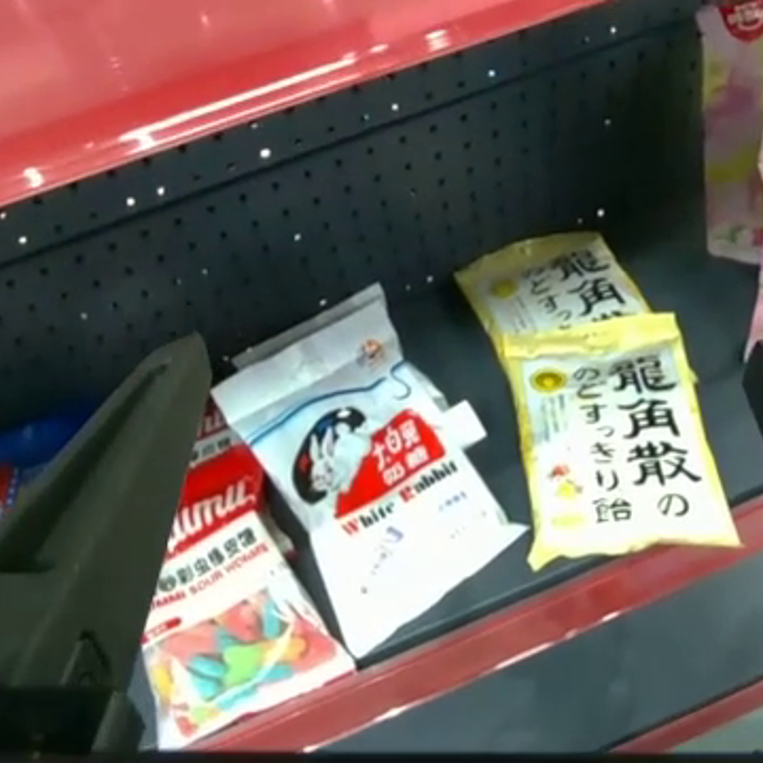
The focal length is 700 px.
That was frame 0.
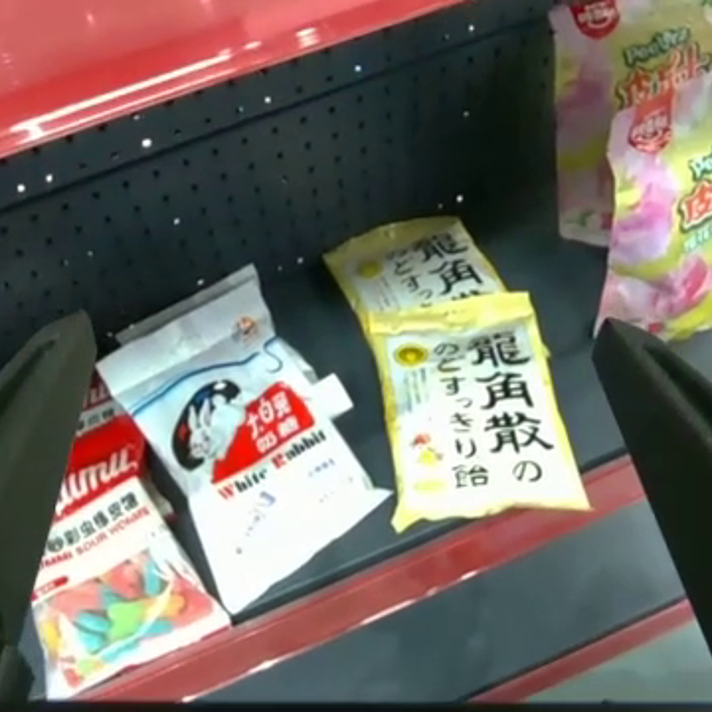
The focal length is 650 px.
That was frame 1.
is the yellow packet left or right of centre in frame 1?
right

